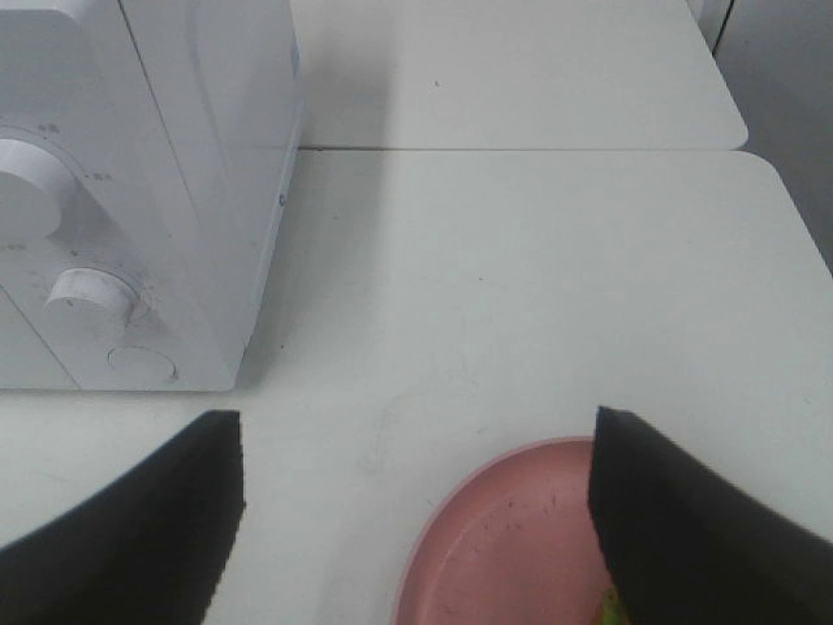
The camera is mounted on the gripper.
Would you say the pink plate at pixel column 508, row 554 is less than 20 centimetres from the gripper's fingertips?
No
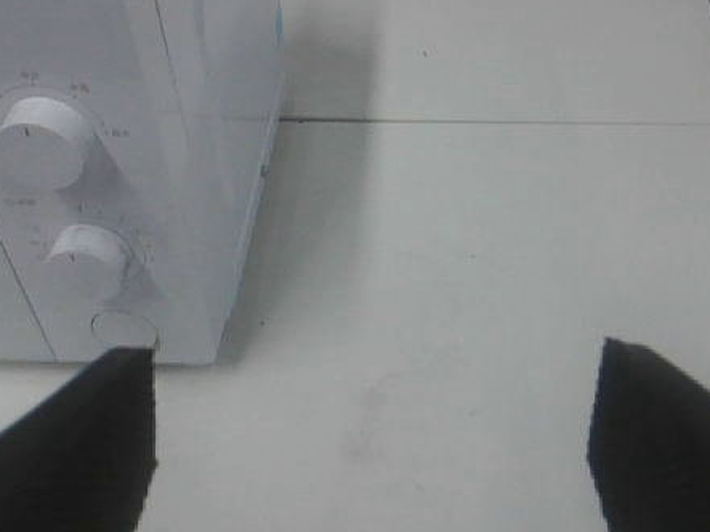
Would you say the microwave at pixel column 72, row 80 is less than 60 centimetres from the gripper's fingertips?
Yes
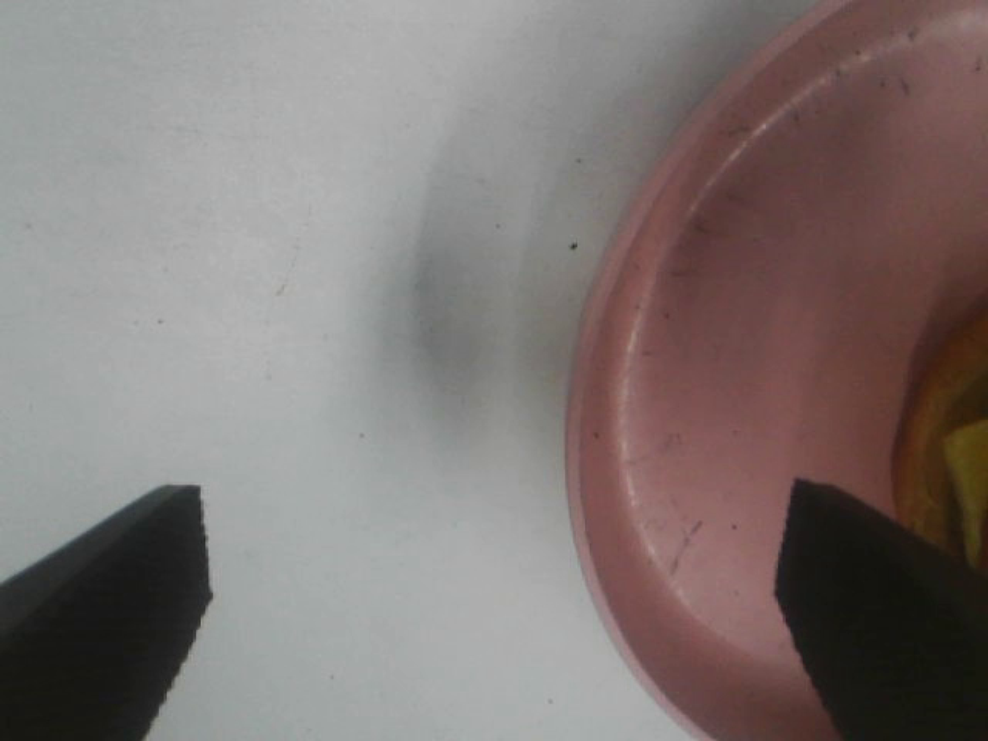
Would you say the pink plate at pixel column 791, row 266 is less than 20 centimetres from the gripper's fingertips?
Yes
